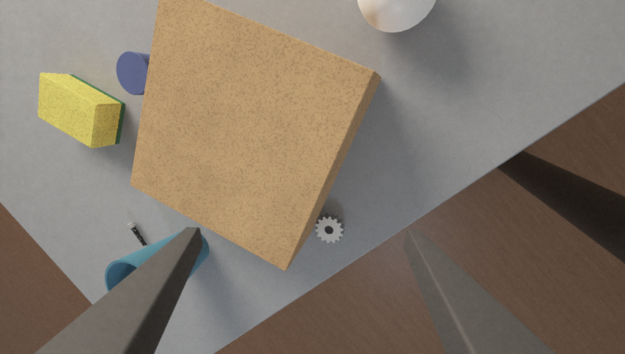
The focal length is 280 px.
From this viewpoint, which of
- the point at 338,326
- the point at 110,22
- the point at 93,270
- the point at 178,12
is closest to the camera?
the point at 178,12

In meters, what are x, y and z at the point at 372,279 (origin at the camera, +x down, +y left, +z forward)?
(0.463, -0.272, 1.291)

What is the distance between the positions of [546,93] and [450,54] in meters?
0.089

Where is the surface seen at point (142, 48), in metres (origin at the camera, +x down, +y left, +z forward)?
(-0.161, 0.213, 0.357)

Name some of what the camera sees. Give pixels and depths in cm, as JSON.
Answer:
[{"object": "bolt", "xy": [136, 233], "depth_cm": 43.7}, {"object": "cylinder", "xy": [133, 71], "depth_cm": 33.1}, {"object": "sponge", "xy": [80, 109], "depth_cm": 35.9}, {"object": "box", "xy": [245, 126], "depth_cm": 25.0}, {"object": "gear", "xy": [328, 232], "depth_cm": 34.2}]

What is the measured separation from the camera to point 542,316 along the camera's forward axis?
111.9 cm

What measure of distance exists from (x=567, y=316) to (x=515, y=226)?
0.414 m

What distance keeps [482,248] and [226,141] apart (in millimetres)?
1179

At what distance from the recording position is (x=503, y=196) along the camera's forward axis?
1.046m

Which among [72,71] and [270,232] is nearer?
[270,232]

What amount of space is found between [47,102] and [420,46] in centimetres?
46.1

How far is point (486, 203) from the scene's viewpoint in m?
1.069

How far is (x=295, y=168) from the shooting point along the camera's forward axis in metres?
0.247

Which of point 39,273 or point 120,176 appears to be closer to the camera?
point 120,176

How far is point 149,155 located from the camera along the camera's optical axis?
289 mm

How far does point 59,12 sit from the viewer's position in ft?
1.243

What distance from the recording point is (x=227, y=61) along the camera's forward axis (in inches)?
9.39

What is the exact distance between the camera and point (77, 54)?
0.388m
